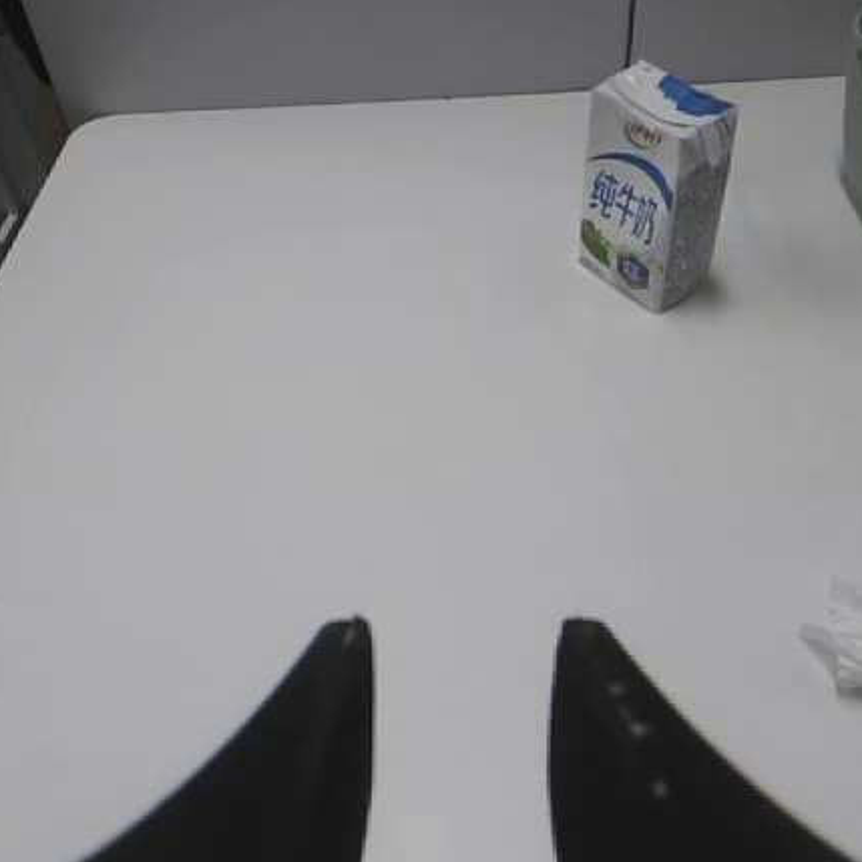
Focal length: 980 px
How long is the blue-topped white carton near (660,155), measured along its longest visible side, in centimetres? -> 11.0 cm.
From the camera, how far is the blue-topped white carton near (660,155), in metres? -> 0.460 m.
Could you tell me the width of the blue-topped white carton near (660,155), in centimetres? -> 6.9 cm.
